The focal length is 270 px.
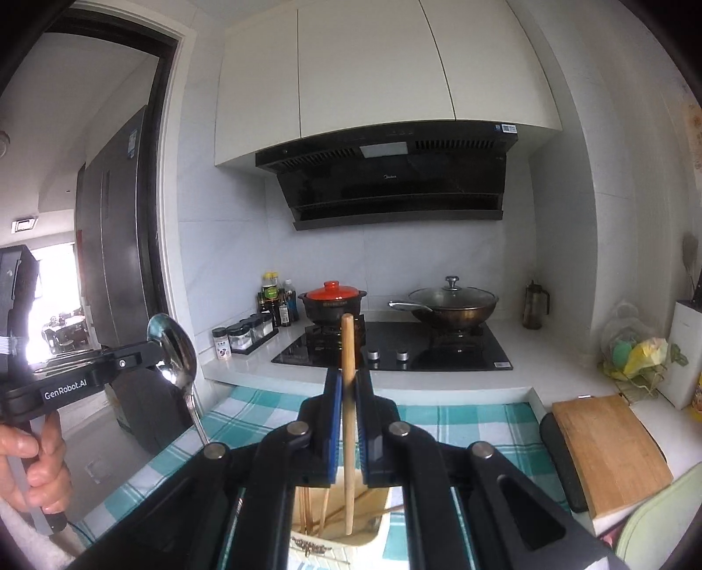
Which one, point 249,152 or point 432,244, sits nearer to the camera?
point 249,152

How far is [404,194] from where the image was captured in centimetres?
94.8

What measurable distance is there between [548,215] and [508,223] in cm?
20.4

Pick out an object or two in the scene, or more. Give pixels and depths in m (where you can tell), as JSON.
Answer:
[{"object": "box", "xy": [338, 539]}, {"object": "wooden board", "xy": [606, 447]}, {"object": "wooden chopstick", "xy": [349, 421]}, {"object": "spoon", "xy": [176, 355], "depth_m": 0.184}]

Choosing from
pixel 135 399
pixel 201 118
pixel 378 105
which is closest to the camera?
pixel 378 105

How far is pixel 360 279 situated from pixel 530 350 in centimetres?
77.5

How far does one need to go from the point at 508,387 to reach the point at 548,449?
0.214 meters

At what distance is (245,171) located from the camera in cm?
104.8

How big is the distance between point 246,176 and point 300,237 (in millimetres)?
401

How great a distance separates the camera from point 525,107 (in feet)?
1.756

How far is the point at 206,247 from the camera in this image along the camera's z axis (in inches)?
34.48

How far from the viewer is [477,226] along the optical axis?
3.343ft

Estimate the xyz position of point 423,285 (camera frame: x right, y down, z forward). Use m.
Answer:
(0.335, -0.079, 1.144)

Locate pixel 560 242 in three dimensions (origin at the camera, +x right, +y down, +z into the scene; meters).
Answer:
(0.764, -0.218, 0.719)

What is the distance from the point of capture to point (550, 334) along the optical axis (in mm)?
816

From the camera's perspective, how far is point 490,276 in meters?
1.047

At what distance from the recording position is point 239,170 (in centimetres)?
102.0

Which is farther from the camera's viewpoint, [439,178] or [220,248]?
[220,248]
